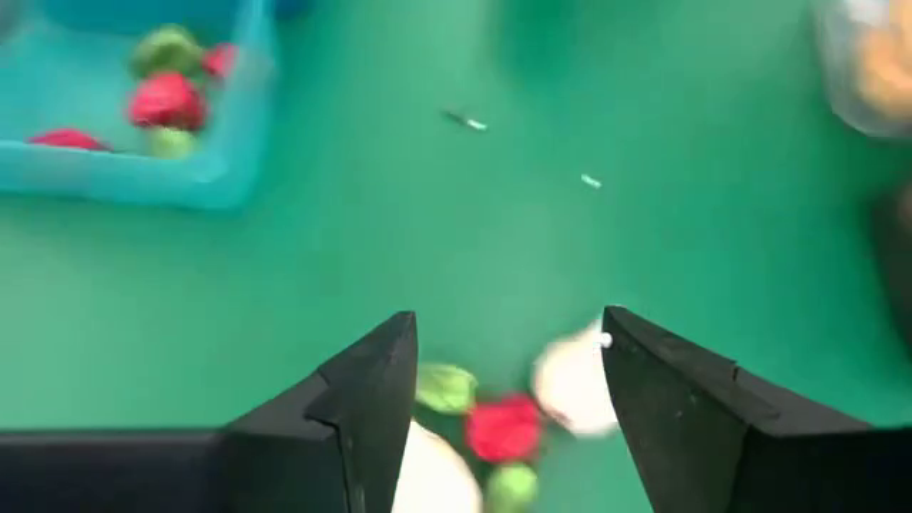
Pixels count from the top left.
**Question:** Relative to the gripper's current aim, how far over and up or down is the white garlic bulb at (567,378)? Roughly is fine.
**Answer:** 4 centimeters to the right, then 7 centimeters down

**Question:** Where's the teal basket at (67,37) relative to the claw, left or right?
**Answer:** left

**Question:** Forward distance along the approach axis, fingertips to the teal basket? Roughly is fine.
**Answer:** 21 centimeters

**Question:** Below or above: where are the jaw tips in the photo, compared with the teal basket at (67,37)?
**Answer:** below

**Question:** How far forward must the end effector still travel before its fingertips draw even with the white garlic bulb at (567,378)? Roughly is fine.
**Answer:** 9 centimeters

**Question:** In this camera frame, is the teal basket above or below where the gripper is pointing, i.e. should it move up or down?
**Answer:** up

